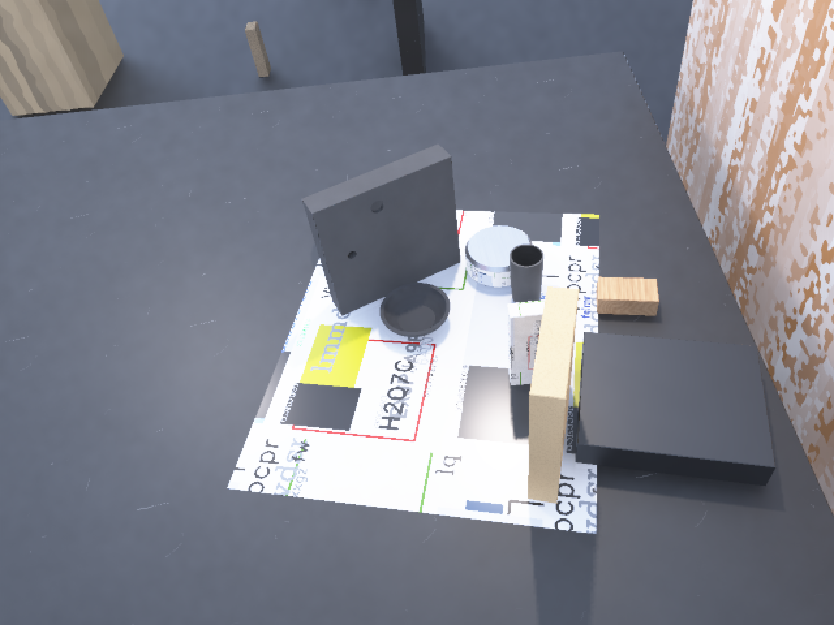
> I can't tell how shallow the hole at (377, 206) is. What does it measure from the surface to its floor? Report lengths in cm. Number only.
0.5
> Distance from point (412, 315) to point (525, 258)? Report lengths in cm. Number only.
15.2
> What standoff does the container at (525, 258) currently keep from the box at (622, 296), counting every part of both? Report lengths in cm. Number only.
6.5
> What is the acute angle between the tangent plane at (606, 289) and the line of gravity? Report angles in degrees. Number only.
90
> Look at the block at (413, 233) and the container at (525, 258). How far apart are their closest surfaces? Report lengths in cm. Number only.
8.4
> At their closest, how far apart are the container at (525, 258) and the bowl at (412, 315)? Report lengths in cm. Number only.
7.6
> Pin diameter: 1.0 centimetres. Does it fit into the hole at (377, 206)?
yep
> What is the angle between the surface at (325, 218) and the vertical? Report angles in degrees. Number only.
0
